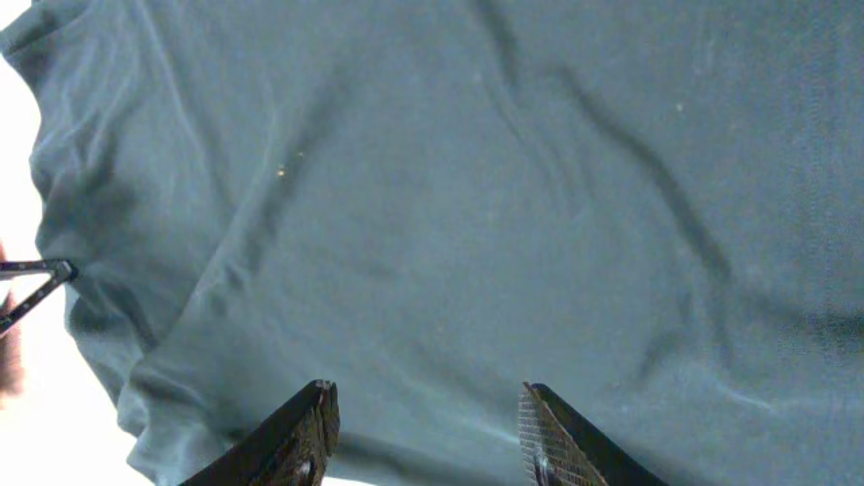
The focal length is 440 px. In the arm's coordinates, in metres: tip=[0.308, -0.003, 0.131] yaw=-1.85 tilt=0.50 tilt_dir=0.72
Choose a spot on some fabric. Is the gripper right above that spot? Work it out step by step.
Fabric: pixel (421, 201)
Where the gripper would land: (546, 268)
Error right in the image ≈ -0.070 m
Error up in the image ≈ 0.031 m
Image right, in the arm's axes = (cos(yaw), sin(yaw)) = (cos(-1.85), sin(-1.85)) = (-0.276, -0.961)
Image up, in the arm's axes = (-sin(yaw), cos(yaw)) = (0.961, -0.276)
Move = error right * image right + error up * image up = -0.070 * (-0.276, -0.961) + 0.031 * (0.961, -0.276) = (0.049, 0.059) m
Target = tip + move = (0.308, -0.003) + (0.049, 0.059) = (0.357, 0.056) m
Distance to move = sqrt(0.049^2 + 0.059^2) = 0.077 m
Lined up (within 0.02 m)? 0.077 >= 0.02, so no
